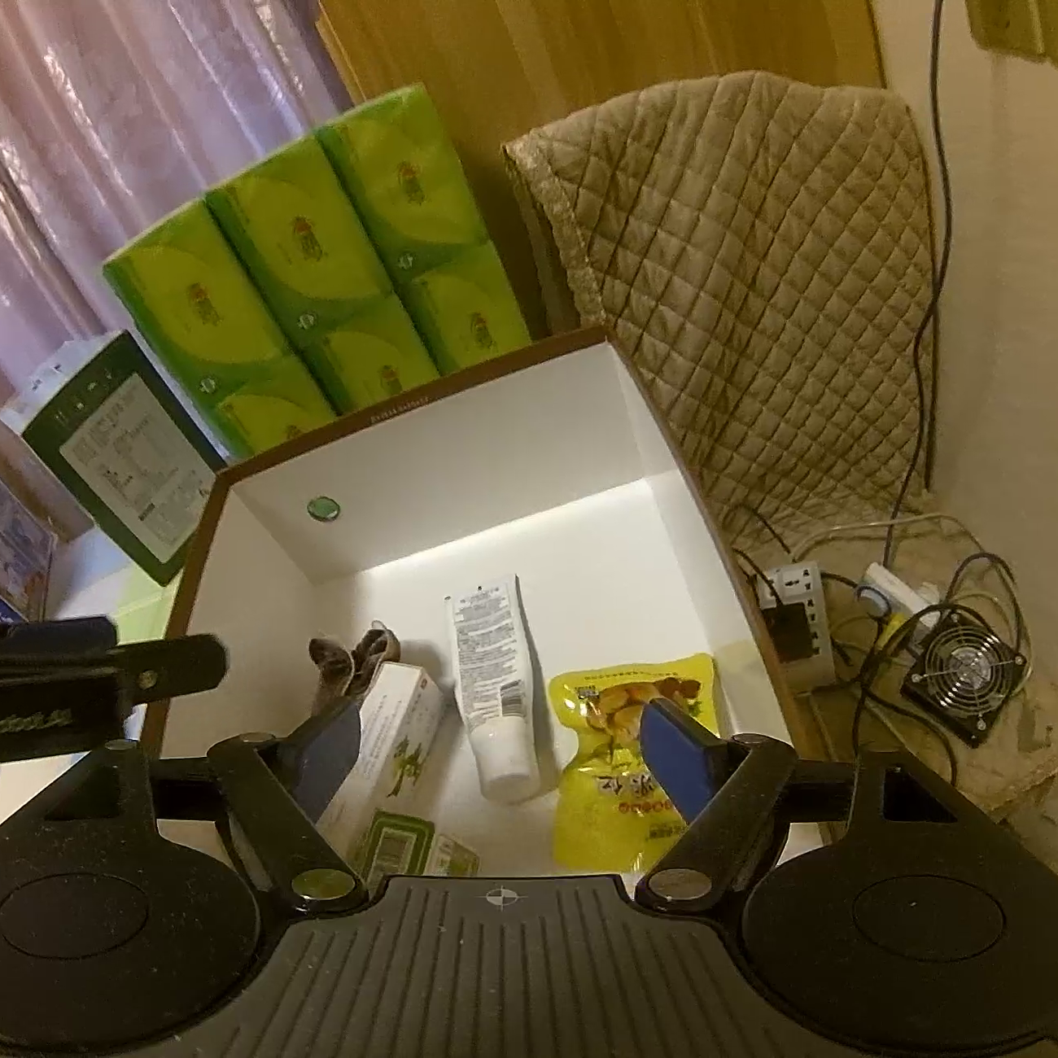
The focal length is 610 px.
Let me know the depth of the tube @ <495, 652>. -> About 32.9 centimeters.
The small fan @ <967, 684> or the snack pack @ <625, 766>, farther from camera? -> The small fan.
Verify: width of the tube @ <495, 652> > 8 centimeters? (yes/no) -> No.
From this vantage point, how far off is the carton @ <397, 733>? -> About 28.4 centimeters.
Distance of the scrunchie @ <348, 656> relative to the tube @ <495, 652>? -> About 7.9 centimeters.
